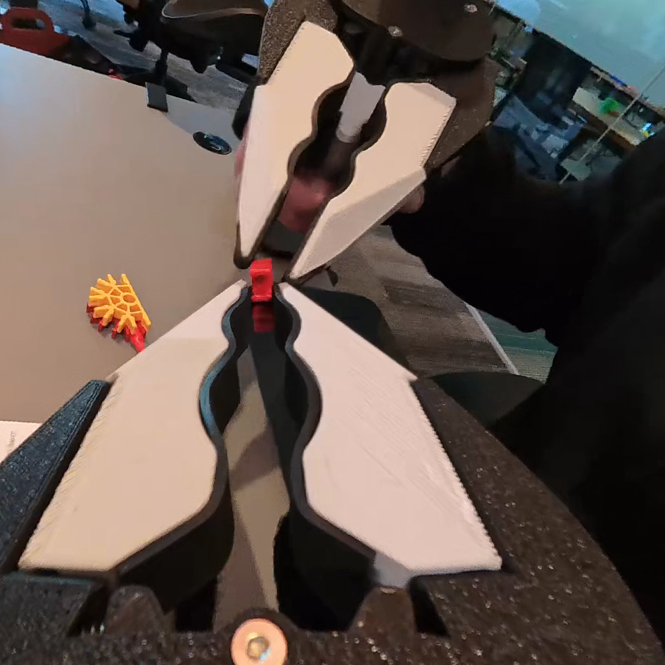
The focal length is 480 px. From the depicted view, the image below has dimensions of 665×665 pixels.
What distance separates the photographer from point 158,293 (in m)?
0.266

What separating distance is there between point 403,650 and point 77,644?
3.5 centimetres

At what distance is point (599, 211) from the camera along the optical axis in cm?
35.9

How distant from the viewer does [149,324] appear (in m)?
0.232

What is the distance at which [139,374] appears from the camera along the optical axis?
9.2 centimetres

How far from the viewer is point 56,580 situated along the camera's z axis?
2.25 inches

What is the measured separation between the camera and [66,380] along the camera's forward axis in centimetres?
20.1

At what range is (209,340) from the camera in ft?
0.341

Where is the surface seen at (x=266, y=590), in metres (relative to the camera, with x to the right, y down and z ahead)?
(-0.027, 0.101, 0.185)

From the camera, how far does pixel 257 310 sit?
12.3cm

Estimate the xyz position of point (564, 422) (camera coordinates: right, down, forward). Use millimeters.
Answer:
(131, 53, 301)

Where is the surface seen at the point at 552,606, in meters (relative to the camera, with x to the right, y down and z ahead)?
(0.026, 0.033, 0.062)

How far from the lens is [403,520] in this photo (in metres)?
0.070
